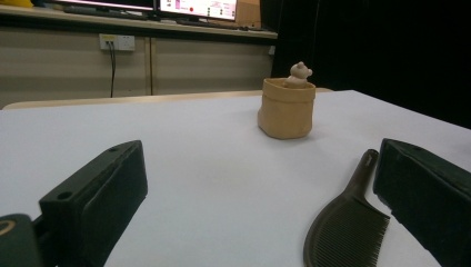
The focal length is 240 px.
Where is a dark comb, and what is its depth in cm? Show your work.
Position in the image: (343, 238)
Endpoints: (329, 204), (388, 222)
Size in the image = √((388 − 329)² + (222 − 204)²) = 62 px
Real size ≈ 5.4 cm
Distance from the camera = focal length × real size ÷ size in the image = 240 × 5.4 ÷ 62 = 20.9 cm
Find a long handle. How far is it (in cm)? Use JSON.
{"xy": [356, 189], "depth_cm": 24.5}
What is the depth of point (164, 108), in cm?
40.8
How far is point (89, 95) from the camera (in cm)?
132.3
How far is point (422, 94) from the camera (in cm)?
104.3
